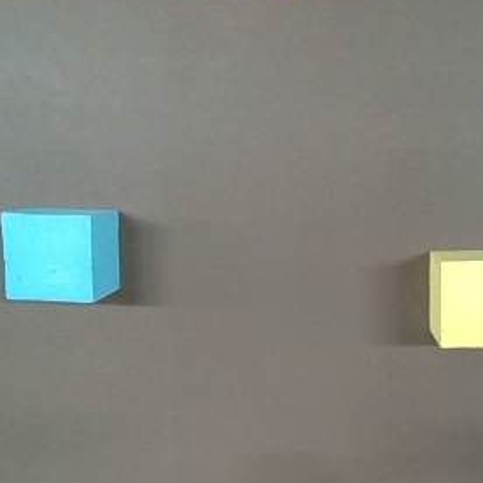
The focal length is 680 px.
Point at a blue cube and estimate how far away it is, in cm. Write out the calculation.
Location: (60, 252)
Edge pixels: (4, 255), (119, 255)
Size in the image = 119 - 4 = 115 px
Real size ≈ 7.7 cm
Distance = focal length * real size / size in the image = 680 * 7.7 / 115 = 45.5 cm
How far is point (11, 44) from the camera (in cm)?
47.7
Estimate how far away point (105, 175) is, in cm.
49.6
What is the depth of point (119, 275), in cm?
51.3
